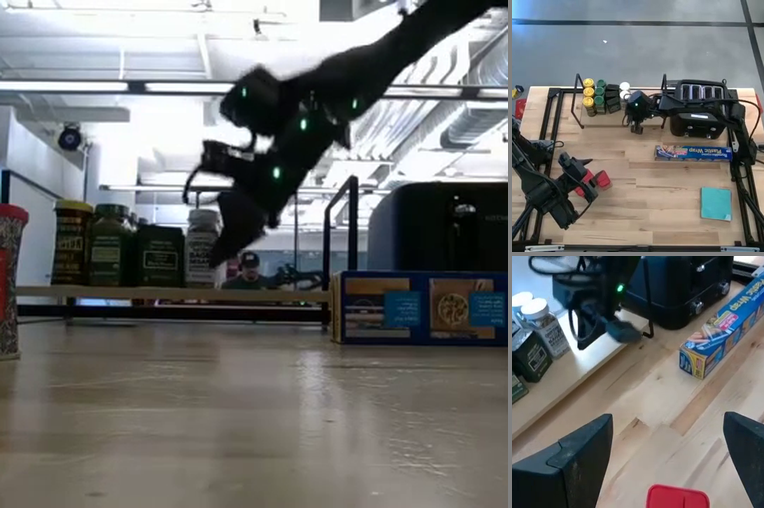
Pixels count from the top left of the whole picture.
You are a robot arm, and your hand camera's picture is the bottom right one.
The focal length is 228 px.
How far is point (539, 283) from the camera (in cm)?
296.6
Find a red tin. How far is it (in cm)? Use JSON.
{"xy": [678, 496], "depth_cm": 23.9}
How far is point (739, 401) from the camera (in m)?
0.399
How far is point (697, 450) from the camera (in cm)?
35.2
